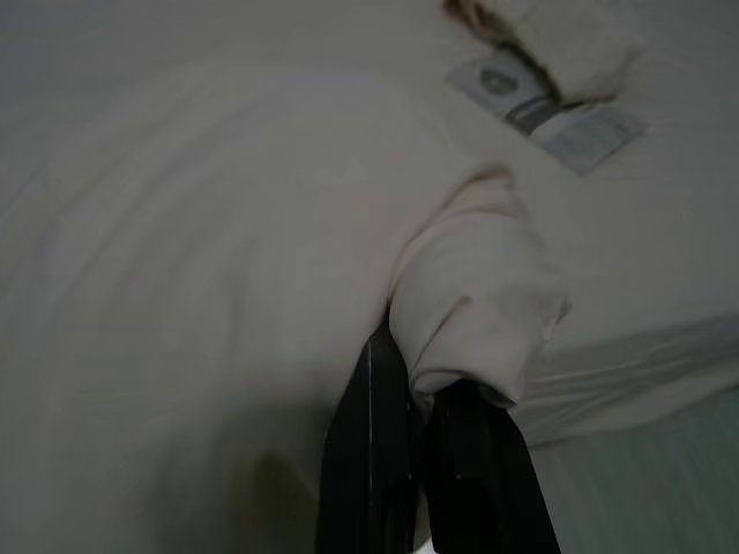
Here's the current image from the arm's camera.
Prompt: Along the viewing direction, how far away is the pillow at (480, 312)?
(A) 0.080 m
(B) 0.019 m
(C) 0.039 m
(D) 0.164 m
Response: A

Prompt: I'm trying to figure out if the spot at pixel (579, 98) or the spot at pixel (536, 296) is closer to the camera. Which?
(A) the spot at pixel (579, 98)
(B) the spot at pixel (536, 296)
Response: B

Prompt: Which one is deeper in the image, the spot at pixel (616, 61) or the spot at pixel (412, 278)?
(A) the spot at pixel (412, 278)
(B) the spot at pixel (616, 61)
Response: B

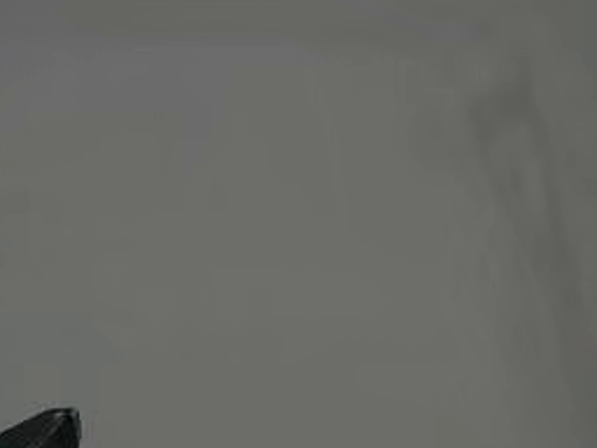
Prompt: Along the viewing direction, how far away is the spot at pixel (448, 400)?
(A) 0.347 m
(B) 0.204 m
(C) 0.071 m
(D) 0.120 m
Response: A

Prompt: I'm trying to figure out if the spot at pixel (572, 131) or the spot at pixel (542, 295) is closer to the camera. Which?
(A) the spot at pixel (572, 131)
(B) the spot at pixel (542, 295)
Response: B

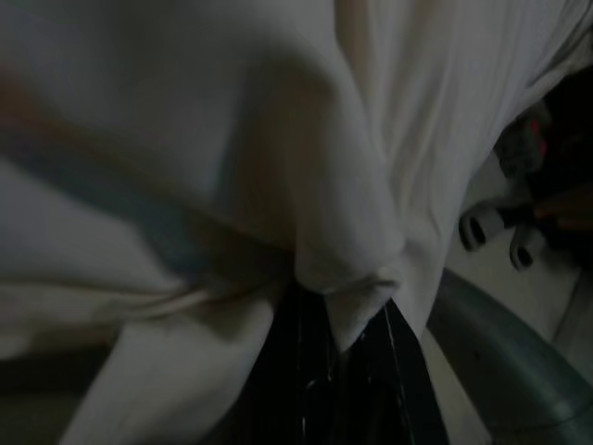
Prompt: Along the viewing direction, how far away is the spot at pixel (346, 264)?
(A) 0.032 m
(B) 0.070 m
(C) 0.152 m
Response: B

